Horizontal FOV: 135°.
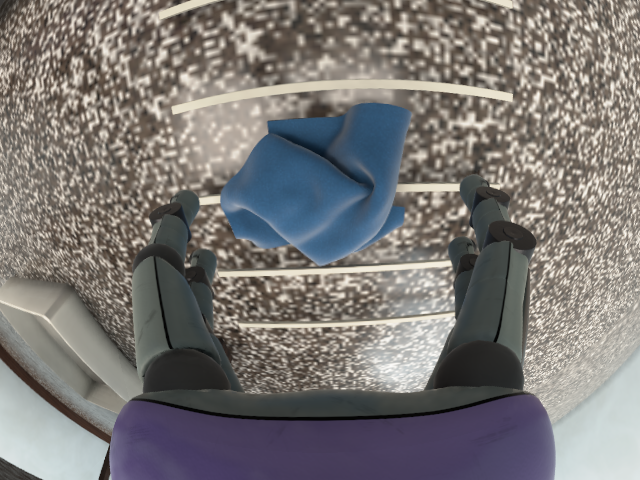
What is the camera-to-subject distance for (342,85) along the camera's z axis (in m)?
0.183

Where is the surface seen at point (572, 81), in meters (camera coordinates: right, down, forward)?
(0.279, -0.175, 0.167)

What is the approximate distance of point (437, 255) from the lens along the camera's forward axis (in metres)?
0.297

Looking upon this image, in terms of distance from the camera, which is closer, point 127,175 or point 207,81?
point 207,81

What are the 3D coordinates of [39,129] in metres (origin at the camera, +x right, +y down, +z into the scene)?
(-0.377, -0.148, 0.200)

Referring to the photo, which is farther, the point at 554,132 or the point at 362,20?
the point at 554,132

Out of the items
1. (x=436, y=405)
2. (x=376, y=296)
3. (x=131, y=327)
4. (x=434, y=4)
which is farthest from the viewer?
(x=131, y=327)

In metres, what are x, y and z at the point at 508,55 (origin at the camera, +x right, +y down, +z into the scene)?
(0.178, -0.175, 0.170)

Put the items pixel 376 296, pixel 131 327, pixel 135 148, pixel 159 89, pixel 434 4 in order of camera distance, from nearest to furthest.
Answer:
pixel 434 4
pixel 159 89
pixel 135 148
pixel 376 296
pixel 131 327

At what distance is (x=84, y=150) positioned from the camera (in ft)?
0.737

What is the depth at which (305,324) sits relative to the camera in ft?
1.088

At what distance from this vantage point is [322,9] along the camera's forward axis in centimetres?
16.5

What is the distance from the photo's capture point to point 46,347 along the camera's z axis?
17.94 inches

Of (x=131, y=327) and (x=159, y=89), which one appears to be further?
(x=131, y=327)

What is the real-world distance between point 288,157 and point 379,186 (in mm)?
75

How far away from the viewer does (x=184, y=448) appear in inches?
0.99

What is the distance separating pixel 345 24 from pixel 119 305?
51.0 centimetres

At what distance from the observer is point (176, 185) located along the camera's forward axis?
254mm

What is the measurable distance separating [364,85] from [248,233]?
0.172 meters

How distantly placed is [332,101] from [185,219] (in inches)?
6.48

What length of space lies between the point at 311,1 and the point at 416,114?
13.5cm

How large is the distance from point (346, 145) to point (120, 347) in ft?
2.020

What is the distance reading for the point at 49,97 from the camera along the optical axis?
0.590 feet
